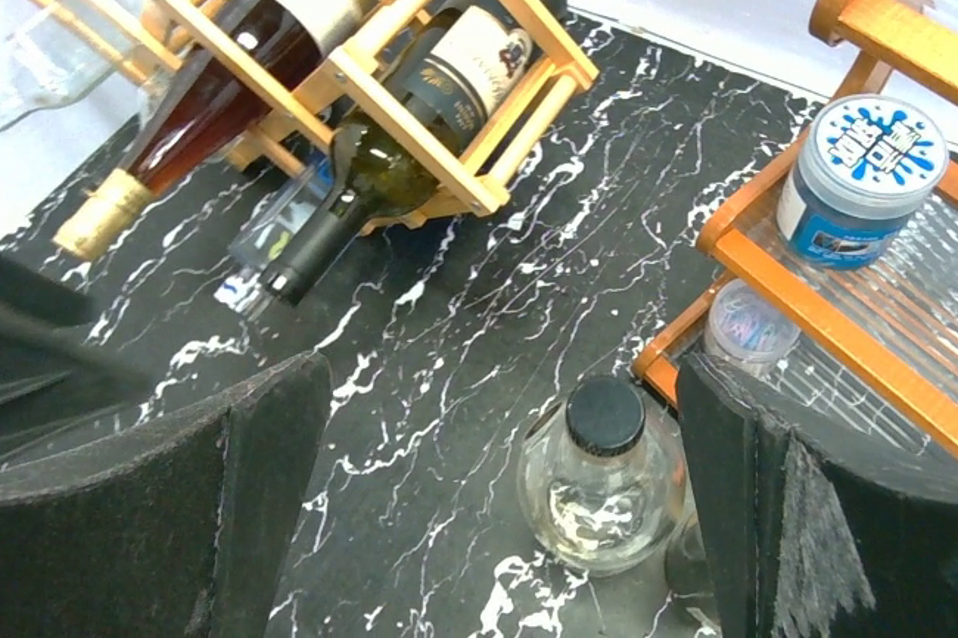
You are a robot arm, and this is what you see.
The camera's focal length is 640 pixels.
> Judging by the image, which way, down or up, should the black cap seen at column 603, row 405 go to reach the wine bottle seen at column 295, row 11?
up
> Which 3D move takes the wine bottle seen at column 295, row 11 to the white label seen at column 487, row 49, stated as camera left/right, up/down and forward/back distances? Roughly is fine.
14cm right / 4cm down / 4cm back
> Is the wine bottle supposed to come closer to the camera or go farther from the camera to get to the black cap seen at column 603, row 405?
closer
